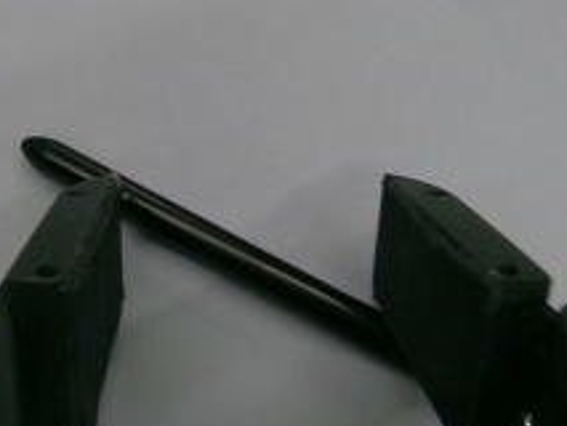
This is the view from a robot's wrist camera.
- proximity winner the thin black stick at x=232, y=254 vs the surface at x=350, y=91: thin black stick at x=232, y=254
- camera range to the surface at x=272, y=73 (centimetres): 13.2
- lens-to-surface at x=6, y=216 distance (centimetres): 10.8
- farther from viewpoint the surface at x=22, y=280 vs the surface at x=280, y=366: surface at x=280, y=366
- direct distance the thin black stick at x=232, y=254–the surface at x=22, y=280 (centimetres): 5.0
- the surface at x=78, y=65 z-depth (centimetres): 12.5
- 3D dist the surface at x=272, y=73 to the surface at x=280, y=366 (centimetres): 6.5
